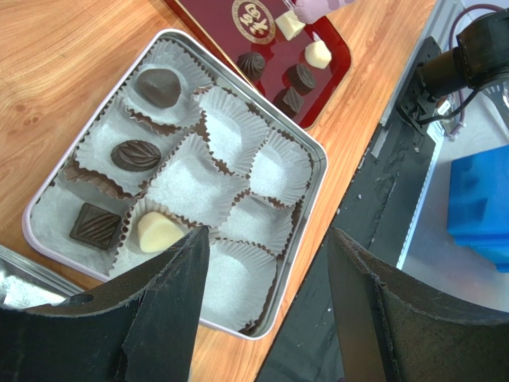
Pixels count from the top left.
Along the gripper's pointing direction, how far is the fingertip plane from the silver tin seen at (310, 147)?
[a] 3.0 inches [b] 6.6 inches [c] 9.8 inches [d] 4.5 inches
[b]
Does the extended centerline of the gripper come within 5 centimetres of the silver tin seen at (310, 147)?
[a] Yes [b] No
[b]
